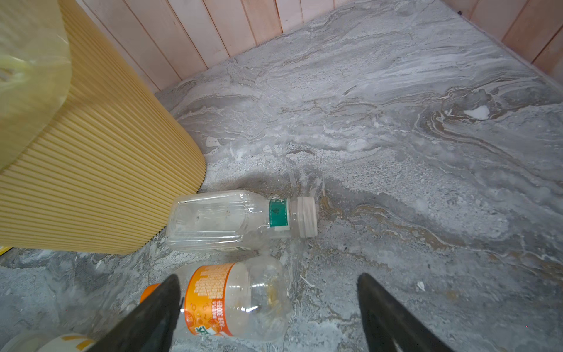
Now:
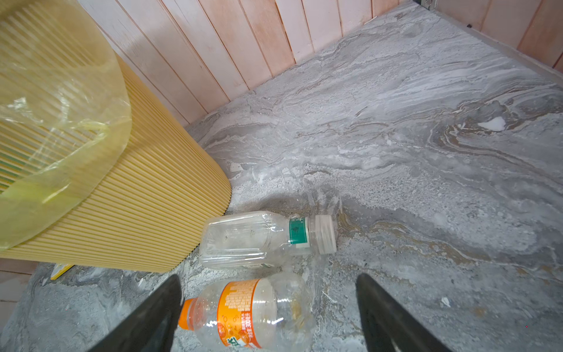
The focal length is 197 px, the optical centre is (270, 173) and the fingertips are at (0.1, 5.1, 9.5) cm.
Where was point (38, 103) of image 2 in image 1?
out of view
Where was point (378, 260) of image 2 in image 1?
[358, 244]
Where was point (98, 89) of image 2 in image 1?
[16, 12]
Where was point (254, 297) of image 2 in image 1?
[228, 283]
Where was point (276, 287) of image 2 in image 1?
[253, 272]
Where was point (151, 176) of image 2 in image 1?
[104, 142]
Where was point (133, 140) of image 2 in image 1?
[76, 93]
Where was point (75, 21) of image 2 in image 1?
out of view
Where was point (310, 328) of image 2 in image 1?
[286, 313]
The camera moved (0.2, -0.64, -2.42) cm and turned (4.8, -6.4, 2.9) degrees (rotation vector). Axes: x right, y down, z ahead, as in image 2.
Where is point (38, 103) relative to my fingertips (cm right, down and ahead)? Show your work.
Same point in image 1: out of view, so can't triangulate
Estimated depth: about 14.3 cm
Right of the camera: about -16.9 cm
Down from the camera: about -4.7 cm
From the fingertips = (right, down, depth) - fingertips = (-16.9, -4.7, 14.3) - (0.1, 5.1, 9.5) = (-17.0, -9.8, 4.8) cm
Between the fingers? no
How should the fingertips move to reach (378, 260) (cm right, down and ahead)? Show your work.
Same point in image 1: (358, 244)
Lens distortion: small
Corrected for the turn = (358, 244) rotated by (-4.8, 6.4, -2.9) degrees = (394, 263)
Shift in x = 394 - 378 = 16 px
Pixels from centre = 394 - 270 = 124 px
Depth = (focal length * move right - pixels from centre * move ahead) / shift = (197 * 0.2 - 124 * (-2.42)) / 16 = (39.4 - (-300.08)) / 16 = 339.48 / 16 = 21.2 cm
Right of the camera: about 11.7 cm
Down from the camera: about 8.7 cm
From the fingertips = (right, down, depth) - fingertips = (11.7, 8.7, 21.2) - (0.1, 5.1, 9.5) = (11.6, 3.6, 11.7) cm
Between the fingers? no
